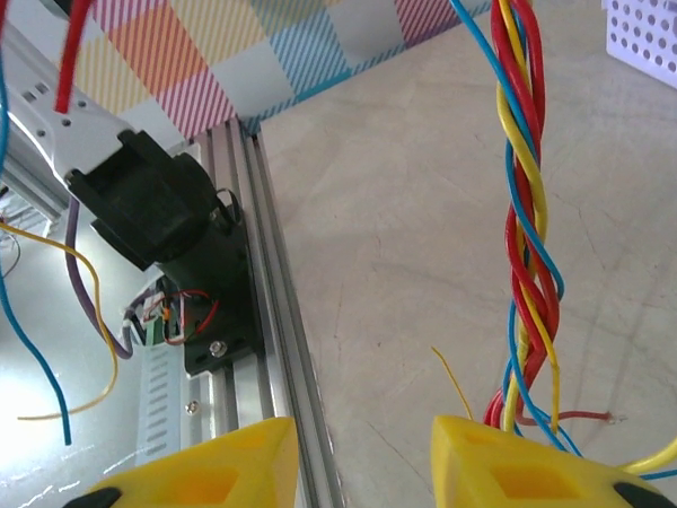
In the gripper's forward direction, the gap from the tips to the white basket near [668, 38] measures 13.1in.
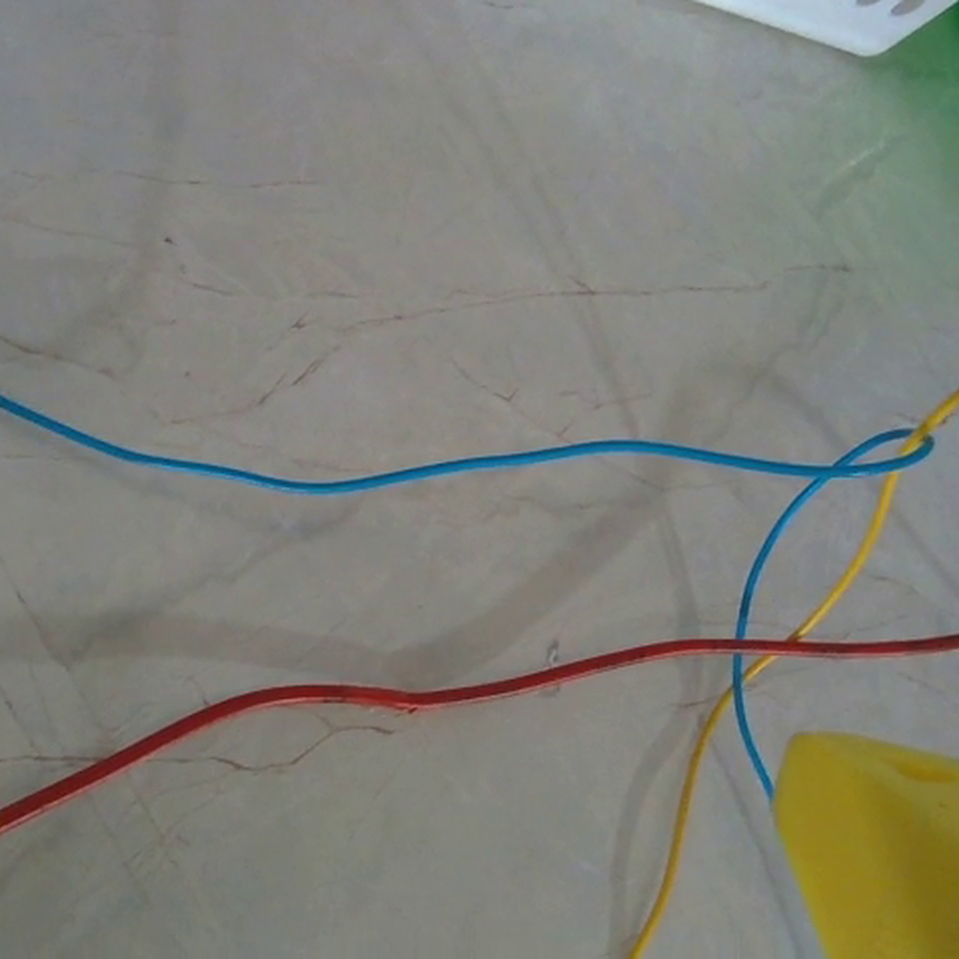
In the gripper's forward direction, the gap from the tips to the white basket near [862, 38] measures 8.4in.
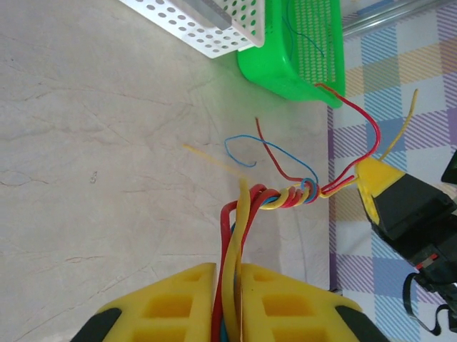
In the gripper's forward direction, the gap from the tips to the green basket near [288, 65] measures 12.7in.
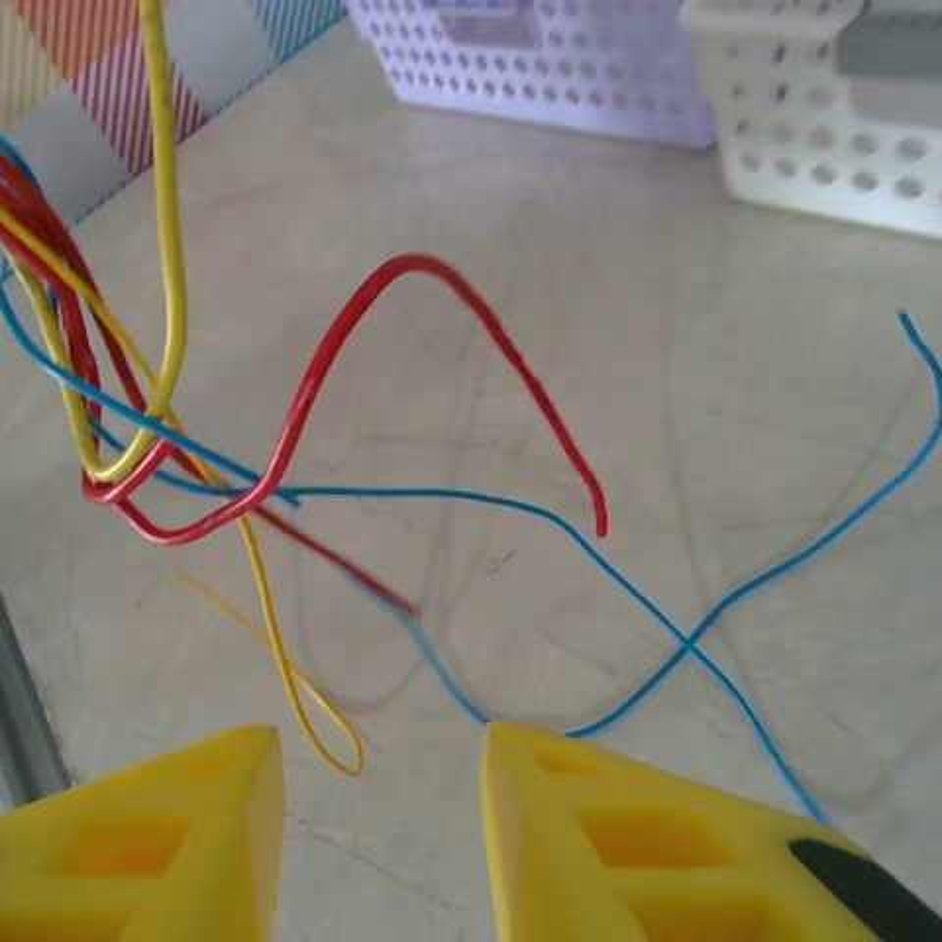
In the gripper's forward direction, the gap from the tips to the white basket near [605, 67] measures 12.9in.
